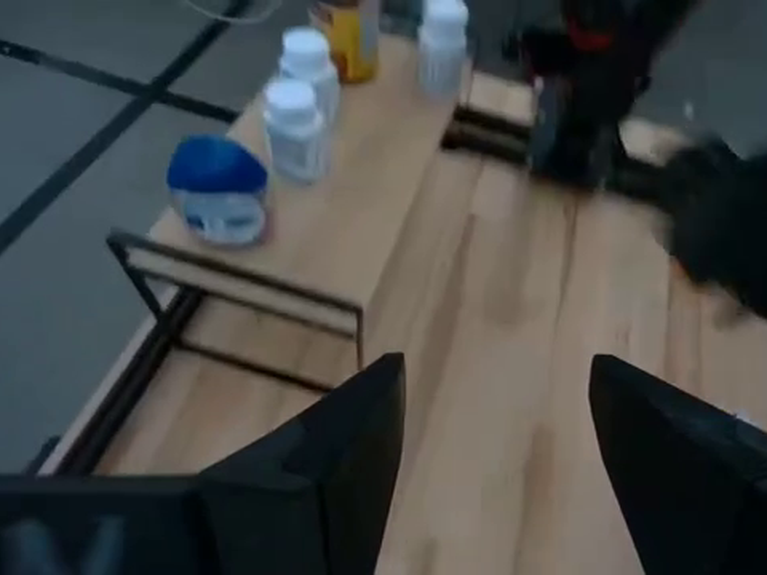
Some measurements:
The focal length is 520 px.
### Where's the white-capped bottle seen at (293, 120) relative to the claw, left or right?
left

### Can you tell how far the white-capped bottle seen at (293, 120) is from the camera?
approx. 0.427 m

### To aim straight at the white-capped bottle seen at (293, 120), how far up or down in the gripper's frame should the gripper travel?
up by 0.043 m

